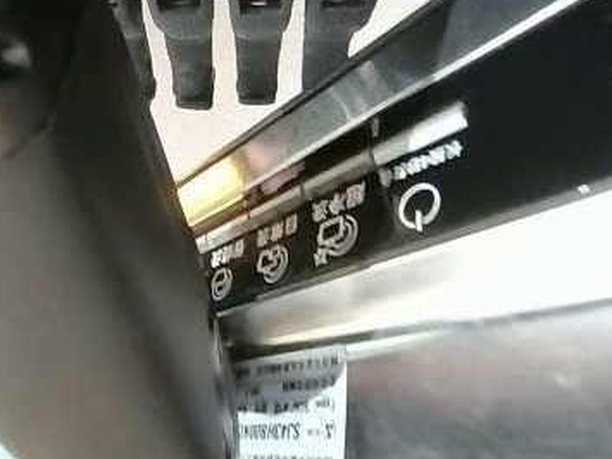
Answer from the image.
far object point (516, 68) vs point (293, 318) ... Point (293, 318).
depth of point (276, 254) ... 4.4 in.
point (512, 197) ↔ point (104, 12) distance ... 2.4 in.
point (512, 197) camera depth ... 3.2 in.
